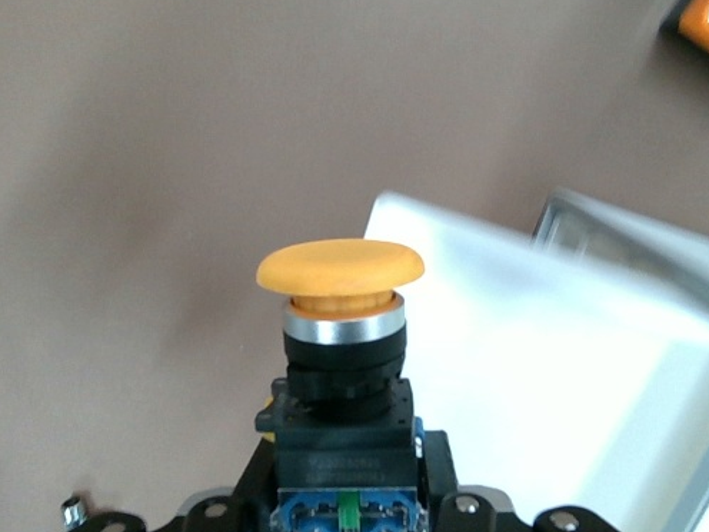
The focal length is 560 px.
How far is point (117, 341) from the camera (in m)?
0.502
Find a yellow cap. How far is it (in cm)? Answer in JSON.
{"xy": [335, 278], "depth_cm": 12.5}
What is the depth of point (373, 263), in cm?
12.8
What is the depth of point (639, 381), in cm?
23.2
